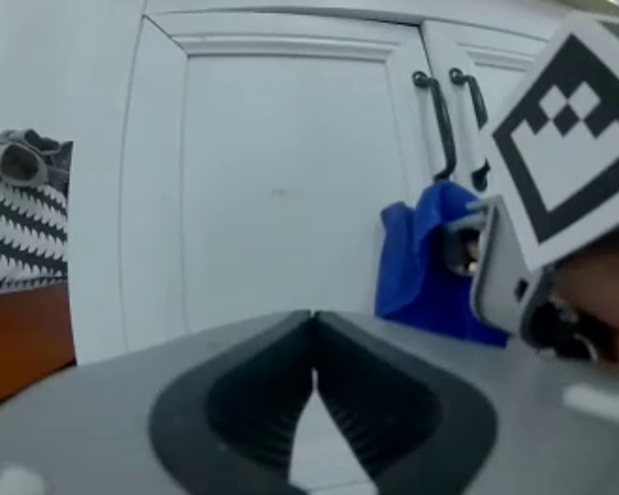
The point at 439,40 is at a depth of 22.6 centimeters.
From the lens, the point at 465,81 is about 22.6 centimeters away.
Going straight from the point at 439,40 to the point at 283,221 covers 24.5 centimeters.
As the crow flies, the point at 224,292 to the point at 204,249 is 3.7 centimeters.
